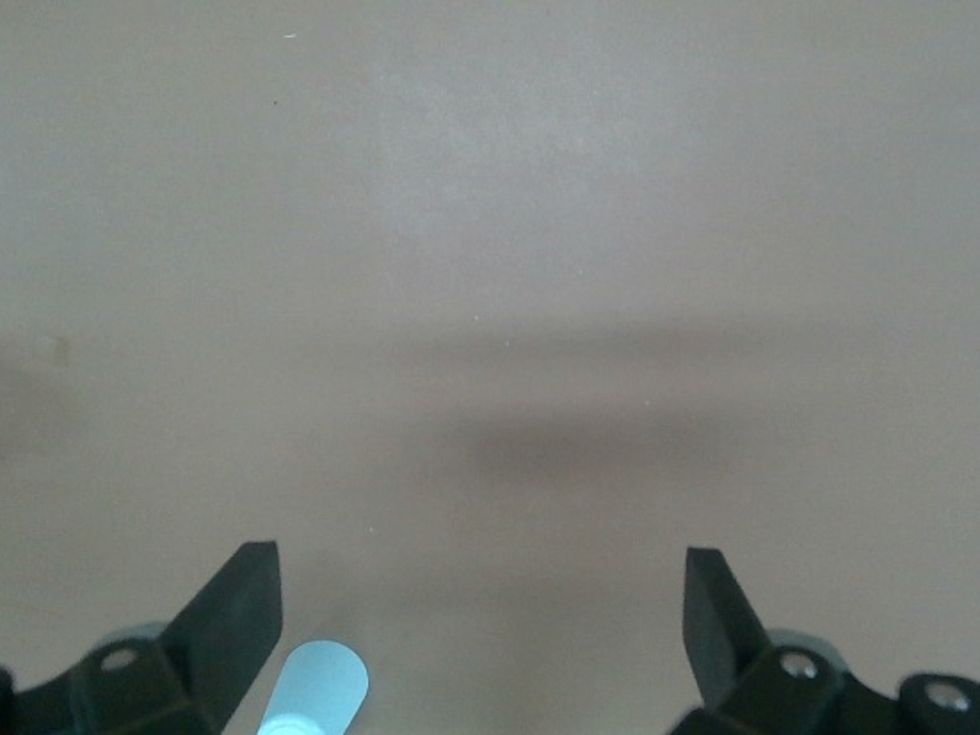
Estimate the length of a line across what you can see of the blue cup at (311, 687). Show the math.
True size: about 8.2 cm
Endpoints: (274, 687), (369, 687)
Apparent size = 369 - 274 = 95 px
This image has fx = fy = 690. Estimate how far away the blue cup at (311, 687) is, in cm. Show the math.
Distance from the camera = focal length * true size / apparent size = 690 * 8.2 / 95 = 59.6 cm
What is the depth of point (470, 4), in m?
0.522
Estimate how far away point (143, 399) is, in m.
0.569
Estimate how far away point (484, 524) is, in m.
0.580
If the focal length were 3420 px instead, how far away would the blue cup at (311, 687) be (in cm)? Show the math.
Distance from the camera = focal length * true size / apparent size = 3420 * 8.2 / 95 = 295.2 cm
